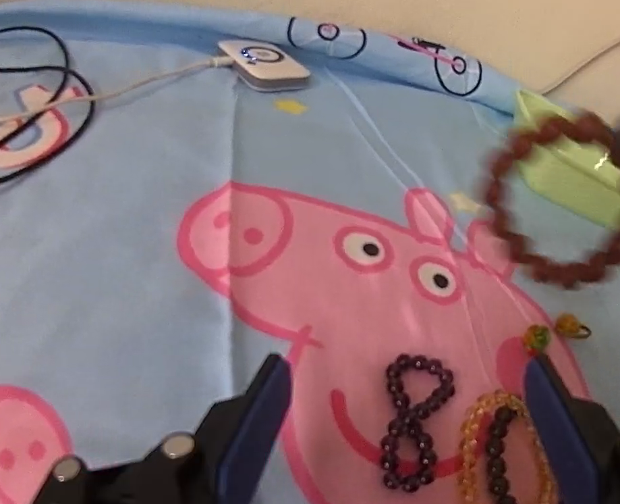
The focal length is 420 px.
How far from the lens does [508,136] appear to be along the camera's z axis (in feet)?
1.356

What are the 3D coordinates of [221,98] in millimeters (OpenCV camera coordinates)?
(-74, -118, 309)

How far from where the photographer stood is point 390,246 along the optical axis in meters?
0.241

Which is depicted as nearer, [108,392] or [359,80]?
[108,392]

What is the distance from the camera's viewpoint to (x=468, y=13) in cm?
39.9

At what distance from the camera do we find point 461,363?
7.64 inches

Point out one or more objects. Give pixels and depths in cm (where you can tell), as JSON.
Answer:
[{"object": "large bead bracelet", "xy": [562, 201]}, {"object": "twisted figure-eight bracelet", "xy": [415, 431]}, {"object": "bed sheet", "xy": [131, 242], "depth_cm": 19.7}]

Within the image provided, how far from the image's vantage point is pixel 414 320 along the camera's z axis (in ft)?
0.678

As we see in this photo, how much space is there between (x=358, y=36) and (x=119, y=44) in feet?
0.782

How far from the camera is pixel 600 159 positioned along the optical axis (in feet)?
1.361

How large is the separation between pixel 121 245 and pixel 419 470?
6.77 inches

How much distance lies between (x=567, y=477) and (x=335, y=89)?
0.365 metres

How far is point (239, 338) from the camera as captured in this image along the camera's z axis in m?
0.178

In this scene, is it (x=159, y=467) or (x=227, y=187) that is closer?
(x=159, y=467)

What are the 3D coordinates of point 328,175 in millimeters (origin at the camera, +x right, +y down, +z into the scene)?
(12, -50, 273)

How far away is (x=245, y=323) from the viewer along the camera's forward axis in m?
0.184

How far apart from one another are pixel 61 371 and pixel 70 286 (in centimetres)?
4.2

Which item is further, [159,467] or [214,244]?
[214,244]
